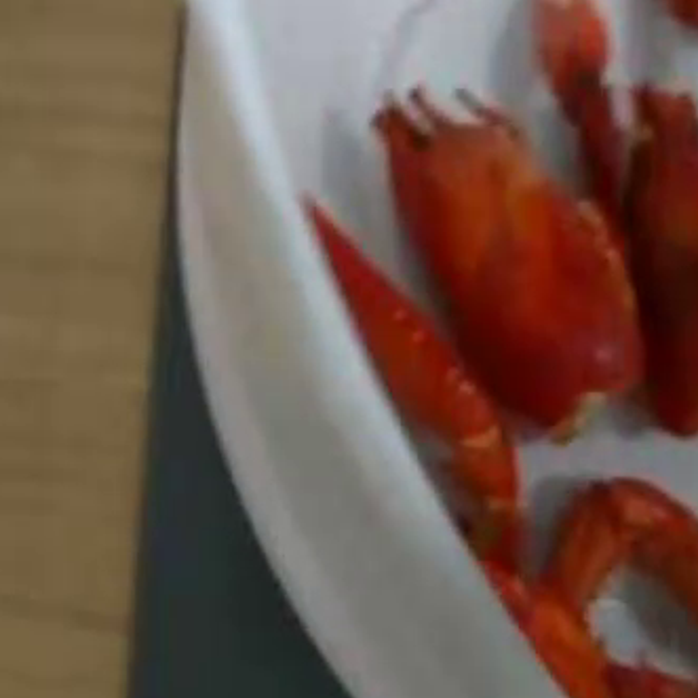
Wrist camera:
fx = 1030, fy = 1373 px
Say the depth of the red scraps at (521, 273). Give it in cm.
About 18.7 centimetres.

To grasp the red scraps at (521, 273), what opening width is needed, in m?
About 0.033 metres.

